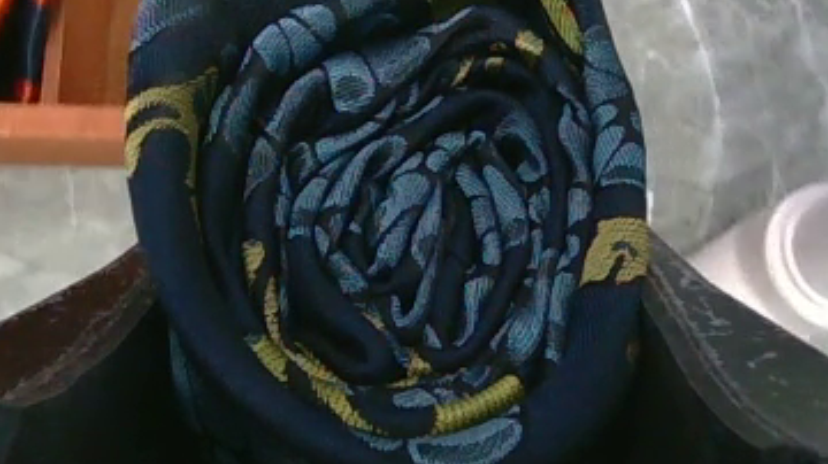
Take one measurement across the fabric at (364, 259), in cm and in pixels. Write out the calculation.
Actual size ≈ 5.4 cm
Edge pixels: (151, 271), (647, 244)
Apparent size = √((647 − 151)² + (271 − 244)²) = 497 px
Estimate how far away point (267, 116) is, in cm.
11.8
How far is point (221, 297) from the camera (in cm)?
9.8
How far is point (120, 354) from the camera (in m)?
0.089
